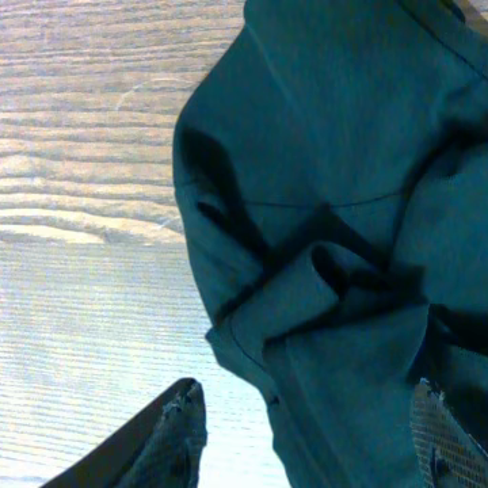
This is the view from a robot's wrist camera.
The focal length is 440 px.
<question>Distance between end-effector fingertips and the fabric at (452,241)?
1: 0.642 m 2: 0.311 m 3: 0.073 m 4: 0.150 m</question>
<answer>4</answer>
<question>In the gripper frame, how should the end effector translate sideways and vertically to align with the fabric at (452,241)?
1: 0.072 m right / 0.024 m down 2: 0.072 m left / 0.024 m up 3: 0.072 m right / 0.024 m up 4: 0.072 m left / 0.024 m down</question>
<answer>1</answer>
